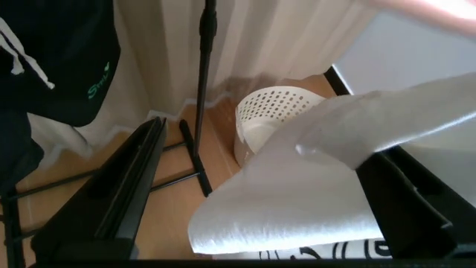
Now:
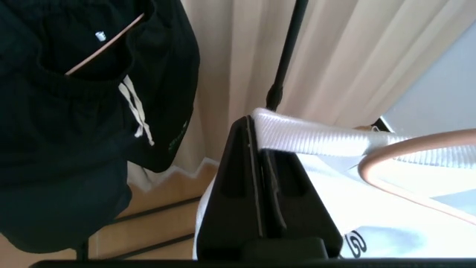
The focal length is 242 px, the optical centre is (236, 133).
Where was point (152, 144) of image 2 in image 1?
[52, 86]
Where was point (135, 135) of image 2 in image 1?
[13, 73]
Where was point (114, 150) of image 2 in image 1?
out of view
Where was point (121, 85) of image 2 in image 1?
out of view
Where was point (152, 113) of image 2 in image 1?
[44, 45]
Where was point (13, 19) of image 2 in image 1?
out of view
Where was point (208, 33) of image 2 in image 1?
out of view
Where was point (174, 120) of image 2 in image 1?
[87, 60]
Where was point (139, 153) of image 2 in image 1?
[37, 100]
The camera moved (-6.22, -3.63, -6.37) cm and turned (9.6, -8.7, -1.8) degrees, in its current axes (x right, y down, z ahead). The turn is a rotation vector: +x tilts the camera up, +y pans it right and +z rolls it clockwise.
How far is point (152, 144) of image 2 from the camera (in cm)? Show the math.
Match in image 1: (52, 86)
Lens distortion: small
Without the rotation = (52, 86) rotated by (-9.6, 8.7, 1.8) degrees = (108, 125)
Parallax in x = 108 − 152 = -44 px
Pixels from centre = 108 − 236 = -128 px
Depth = (focal length × move right − pixels from centre × move ahead) / parallax = (242 × (-6.22) − (-128) × (-6.37)) / (-44) = (-1505.24 − 815.36) / (-44) = -2320.6 / (-44) = 52.7 cm
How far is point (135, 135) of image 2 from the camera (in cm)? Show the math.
Match in image 1: (13, 73)
Lens distortion: small
Without the rotation = (13, 73) rotated by (-9.6, 8.7, 1.8) degrees = (79, 114)
Parallax in x = 79 − 135 = -56 px
Pixels from centre = 79 − 236 = -157 px
Depth = (focal length × move right − pixels from centre × move ahead) / parallax = (242 × (-6.22) − (-157) × (-6.37)) / (-56) = (-1505.24 − 1000.09) / (-56) = -2505.33 / (-56) = 44.7 cm
